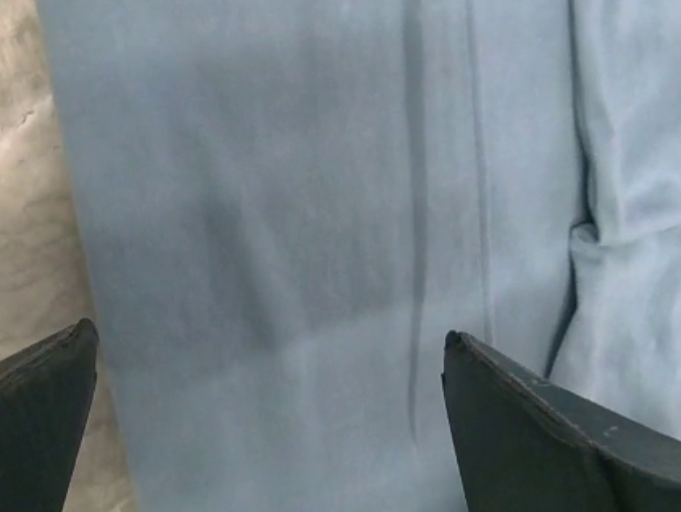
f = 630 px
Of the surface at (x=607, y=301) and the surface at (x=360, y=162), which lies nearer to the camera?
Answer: The surface at (x=360, y=162).
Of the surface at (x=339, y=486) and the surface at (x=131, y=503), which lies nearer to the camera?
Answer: The surface at (x=131, y=503).
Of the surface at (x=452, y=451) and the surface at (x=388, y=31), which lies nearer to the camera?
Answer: The surface at (x=388, y=31).
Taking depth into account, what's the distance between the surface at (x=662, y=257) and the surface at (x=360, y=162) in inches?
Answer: 5.9 inches.
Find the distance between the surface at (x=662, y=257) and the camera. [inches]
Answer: 10.8 inches.
